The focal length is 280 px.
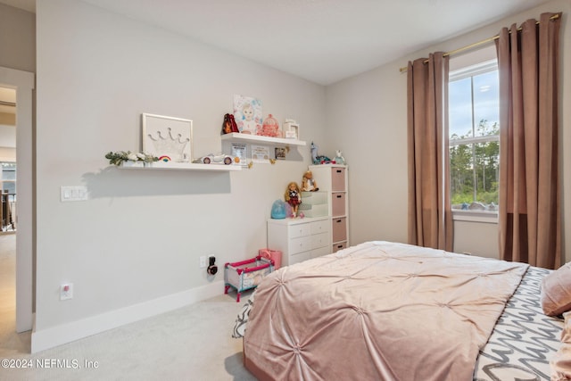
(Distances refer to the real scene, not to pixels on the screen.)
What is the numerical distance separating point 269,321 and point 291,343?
190 mm

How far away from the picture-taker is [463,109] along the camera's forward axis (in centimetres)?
291

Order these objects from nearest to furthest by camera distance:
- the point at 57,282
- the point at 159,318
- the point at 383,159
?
the point at 57,282 → the point at 159,318 → the point at 383,159

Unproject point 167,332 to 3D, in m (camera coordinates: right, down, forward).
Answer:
(-0.94, 1.13, 2.18)

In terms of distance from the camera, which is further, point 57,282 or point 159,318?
point 159,318

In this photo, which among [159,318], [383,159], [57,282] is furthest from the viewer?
[383,159]

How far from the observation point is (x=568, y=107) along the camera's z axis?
2182 millimetres

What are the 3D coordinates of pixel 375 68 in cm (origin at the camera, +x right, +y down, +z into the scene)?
(114, -156, 350)

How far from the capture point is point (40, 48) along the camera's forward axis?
6.59 ft

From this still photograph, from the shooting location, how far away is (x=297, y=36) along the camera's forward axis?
8.97 feet

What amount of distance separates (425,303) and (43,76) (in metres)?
2.86

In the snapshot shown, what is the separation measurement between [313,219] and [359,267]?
1.68 m

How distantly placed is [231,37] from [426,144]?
2318mm

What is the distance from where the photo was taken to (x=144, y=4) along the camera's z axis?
7.31ft

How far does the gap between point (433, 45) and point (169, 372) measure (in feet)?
12.3

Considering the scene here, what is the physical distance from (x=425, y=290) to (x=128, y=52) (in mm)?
2855

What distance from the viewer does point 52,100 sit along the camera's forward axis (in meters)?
2.06

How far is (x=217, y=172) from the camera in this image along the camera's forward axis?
2959mm

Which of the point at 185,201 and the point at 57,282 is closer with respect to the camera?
the point at 57,282

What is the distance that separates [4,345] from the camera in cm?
200

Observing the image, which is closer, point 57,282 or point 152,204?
point 57,282

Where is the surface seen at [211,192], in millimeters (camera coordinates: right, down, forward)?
(-787, 19, 2908)

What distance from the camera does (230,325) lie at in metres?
2.29
